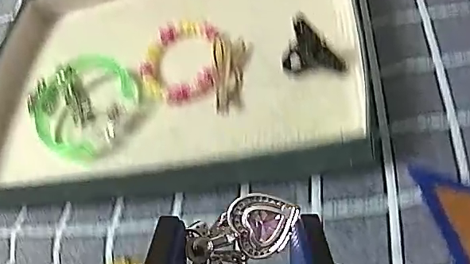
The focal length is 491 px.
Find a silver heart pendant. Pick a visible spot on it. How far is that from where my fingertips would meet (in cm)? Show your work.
Where the fingertips would meet: at (239, 244), depth ≈ 12.9 cm
Silver heart pendant: at (249, 235), depth ≈ 13.0 cm
Forward = object depth - fingertip depth = 13.0 - 12.9 = 0.1 cm
Right of the fingertips ≈ 0.3 cm
Down from the fingertips ≈ -0.2 cm
Straight-line distance = √(forward² + right² + down²) = √(0.1² + 0.3² + (-0.2)²) = 0.4 cm
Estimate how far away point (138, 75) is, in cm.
34.9
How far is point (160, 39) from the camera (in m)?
0.354
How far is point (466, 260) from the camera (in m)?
0.202
